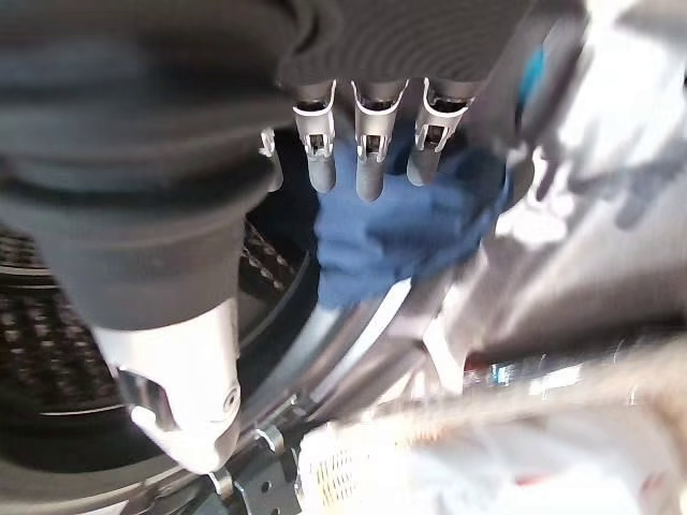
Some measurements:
**Question:** What depth would a depth sensor at the camera report for the spot at pixel (148, 378) in centimeters?
**Answer:** Approximately 8.0cm

**Question:** Say the depth of the spot at pixel (93, 61). I need it in centimeters.
**Answer:** Approximately 4.2cm

**Question:** Checking: how far is the spot at pixel (72, 259) from my camera right now in centimeters?
**Answer:** Approximately 6.0cm

**Question:** Compute the depth of the spot at pixel (331, 146) in camera coordinates. I need it in centimeters.
**Answer:** Approximately 16.5cm

**Question:** In this picture, how far from the camera is the spot at pixel (163, 166) in centimeters?
**Answer:** Approximately 5.3cm

